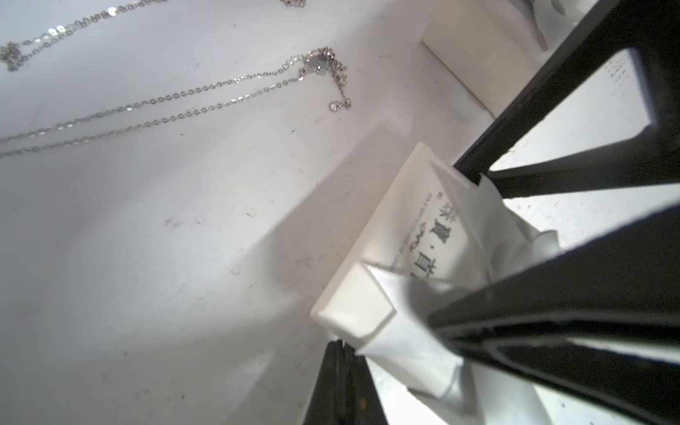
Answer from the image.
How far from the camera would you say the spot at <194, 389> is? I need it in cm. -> 10 centimeters.
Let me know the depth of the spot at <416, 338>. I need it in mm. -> 70 millimeters.
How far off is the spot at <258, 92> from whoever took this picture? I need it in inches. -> 5 inches.
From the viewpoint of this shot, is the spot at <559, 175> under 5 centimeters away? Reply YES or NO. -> NO.
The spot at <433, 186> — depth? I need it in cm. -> 9 centimeters.
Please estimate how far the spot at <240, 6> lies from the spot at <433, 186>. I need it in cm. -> 14 centimeters.
